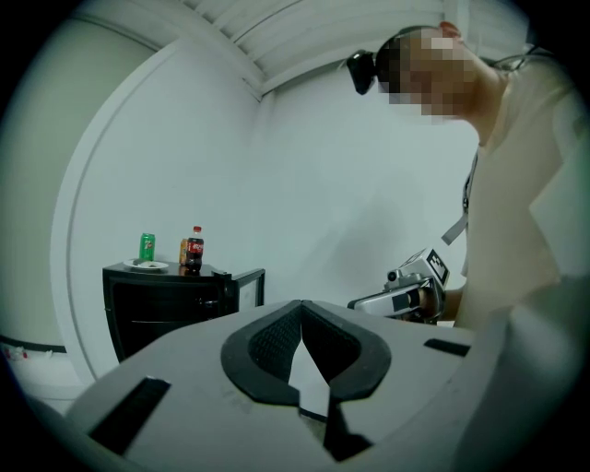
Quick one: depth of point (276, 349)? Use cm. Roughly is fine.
7
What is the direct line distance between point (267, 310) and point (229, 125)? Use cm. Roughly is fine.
130
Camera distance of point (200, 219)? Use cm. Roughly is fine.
74
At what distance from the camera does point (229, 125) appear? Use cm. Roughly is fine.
87
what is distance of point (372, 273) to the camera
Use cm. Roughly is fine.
55
